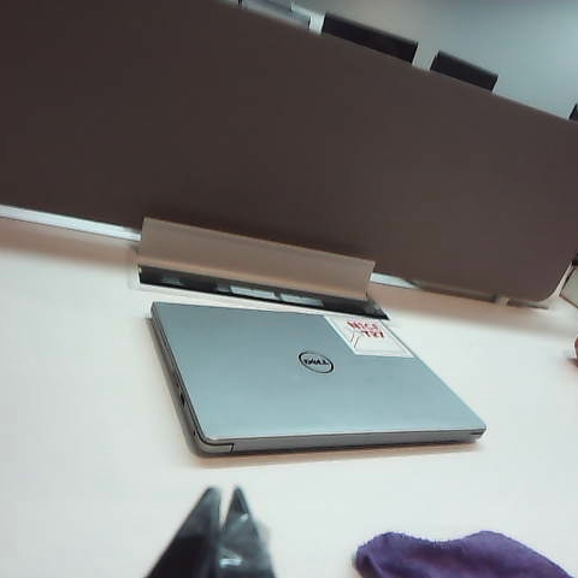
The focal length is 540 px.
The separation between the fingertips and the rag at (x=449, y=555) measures 37.1 centimeters.
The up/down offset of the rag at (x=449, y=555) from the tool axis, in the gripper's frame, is 28.6 centimeters down.
